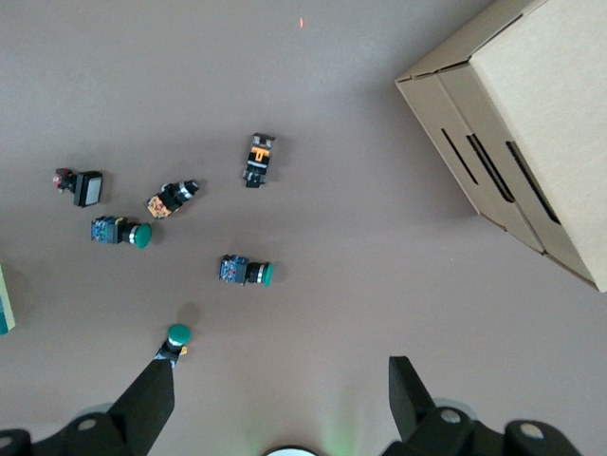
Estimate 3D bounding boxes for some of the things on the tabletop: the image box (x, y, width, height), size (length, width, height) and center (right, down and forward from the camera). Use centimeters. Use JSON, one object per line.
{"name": "small electronic motor", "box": [53, 168, 50, 39], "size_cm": [6.5, 4.9, 3.4], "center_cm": [-33.4, -6.4, 53.8]}
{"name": "small electronic motor", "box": [146, 180, 53, 39], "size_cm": [8.0, 3.8, 2.7], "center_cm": [-19.2, -4.9, 54.6]}
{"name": "small electronic motor", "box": [91, 216, 61, 33], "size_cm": [8.5, 3.7, 3.3], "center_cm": [-27.7, 0.3, 56.1]}
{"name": "small electronic motor", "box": [219, 255, 54, 32], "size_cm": [8.1, 3.9, 2.9], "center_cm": [-9.0, 6.5, 58.2]}

